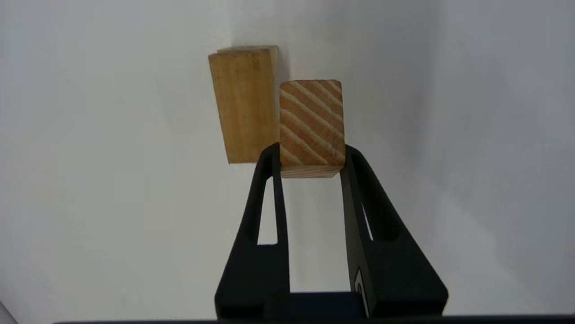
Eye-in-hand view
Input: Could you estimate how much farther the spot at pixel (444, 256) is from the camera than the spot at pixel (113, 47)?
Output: 52 mm, approximately.
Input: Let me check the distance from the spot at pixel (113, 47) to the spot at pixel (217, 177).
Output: About 109 mm.
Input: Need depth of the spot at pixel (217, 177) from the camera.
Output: Close to 222 mm.
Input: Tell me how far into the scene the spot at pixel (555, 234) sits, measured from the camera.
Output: 217 mm from the camera.
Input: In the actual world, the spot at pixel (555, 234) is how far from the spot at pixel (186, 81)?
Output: Close to 290 mm.
